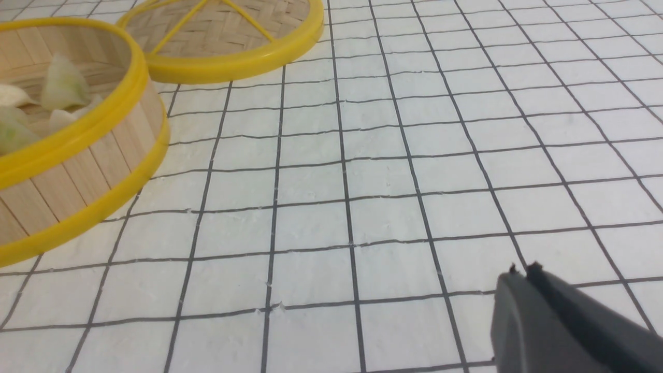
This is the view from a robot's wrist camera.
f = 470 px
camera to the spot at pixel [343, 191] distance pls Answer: Looks like 32.0 centimetres.
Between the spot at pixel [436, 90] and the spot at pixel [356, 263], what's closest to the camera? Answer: Going with the spot at pixel [356, 263].
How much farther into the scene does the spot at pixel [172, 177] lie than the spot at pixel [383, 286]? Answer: 8.2 centimetres.
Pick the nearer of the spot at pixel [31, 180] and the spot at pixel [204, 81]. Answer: The spot at pixel [31, 180].
